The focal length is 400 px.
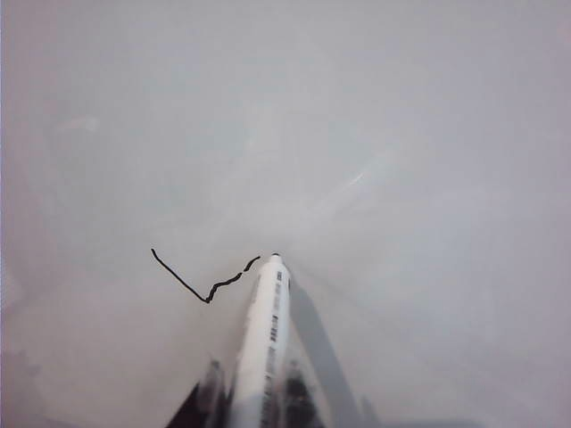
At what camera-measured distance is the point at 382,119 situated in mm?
179
